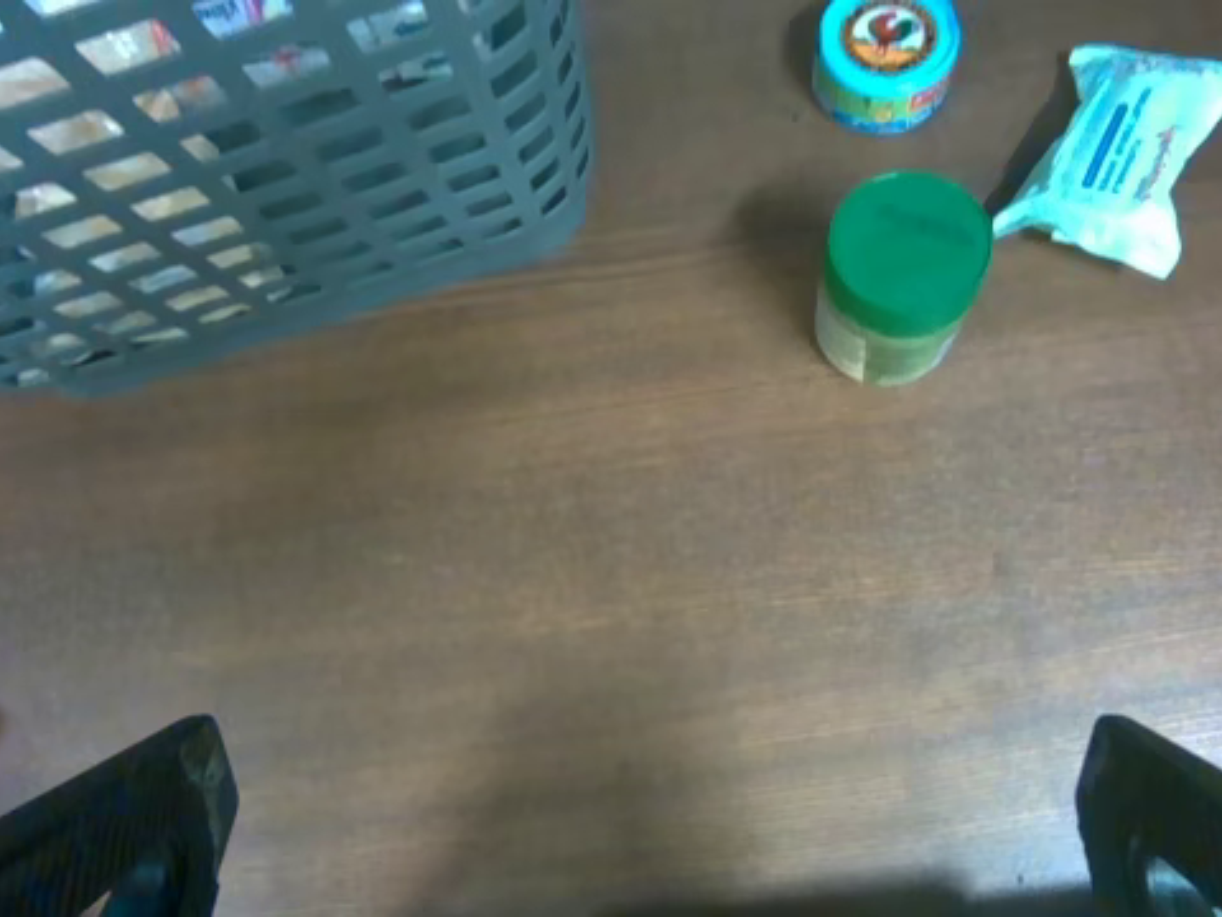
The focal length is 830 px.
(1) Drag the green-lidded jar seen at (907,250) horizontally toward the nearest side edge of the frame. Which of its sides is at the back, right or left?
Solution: Left
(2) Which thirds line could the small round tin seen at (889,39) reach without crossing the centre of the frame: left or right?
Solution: Right
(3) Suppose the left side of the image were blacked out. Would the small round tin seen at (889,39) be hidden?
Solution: No
